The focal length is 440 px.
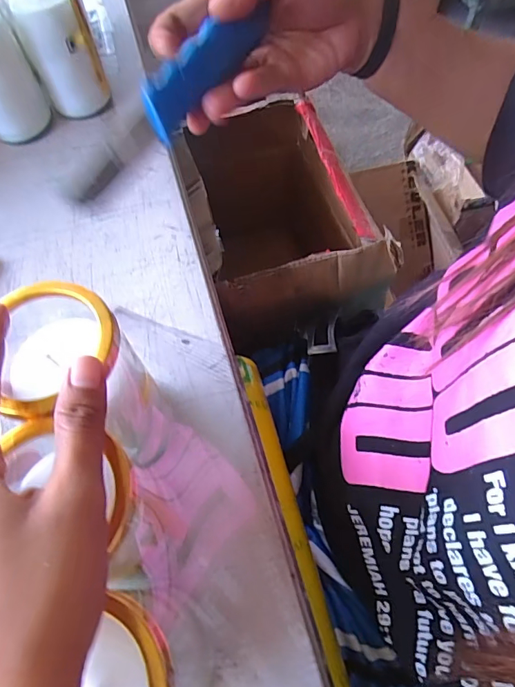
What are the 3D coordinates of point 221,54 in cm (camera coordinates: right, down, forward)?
(-2.0, -16.1, 24.7)

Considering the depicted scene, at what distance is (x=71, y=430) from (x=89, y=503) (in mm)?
29

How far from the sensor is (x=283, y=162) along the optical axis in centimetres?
83.3

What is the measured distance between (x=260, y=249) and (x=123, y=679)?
91.4 cm

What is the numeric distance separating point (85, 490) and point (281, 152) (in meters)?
0.771

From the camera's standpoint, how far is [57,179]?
0.448 metres

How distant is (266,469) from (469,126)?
322mm

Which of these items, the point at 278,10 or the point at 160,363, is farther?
the point at 160,363

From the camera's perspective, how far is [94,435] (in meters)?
0.168

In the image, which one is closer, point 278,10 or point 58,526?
point 58,526

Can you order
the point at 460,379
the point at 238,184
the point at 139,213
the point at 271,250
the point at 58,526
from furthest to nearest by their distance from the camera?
the point at 271,250, the point at 238,184, the point at 139,213, the point at 460,379, the point at 58,526

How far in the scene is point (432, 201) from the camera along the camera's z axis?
1.072 metres

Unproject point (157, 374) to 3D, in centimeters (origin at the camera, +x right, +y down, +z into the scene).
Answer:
(-7.9, 2.4, 34.8)

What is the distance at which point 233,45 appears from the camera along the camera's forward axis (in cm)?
25.0

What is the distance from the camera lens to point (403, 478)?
0.306 meters

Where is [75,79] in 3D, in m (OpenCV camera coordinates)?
(-0.187, -0.272, 0.453)

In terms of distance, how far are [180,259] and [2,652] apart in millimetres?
323

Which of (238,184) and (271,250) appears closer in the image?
(238,184)

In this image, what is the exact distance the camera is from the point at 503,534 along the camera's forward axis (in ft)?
0.653

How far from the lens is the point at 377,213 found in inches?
44.22

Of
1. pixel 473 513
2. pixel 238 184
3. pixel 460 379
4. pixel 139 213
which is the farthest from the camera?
pixel 238 184

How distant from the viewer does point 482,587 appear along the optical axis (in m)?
0.214

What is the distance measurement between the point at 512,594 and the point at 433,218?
98.8 cm
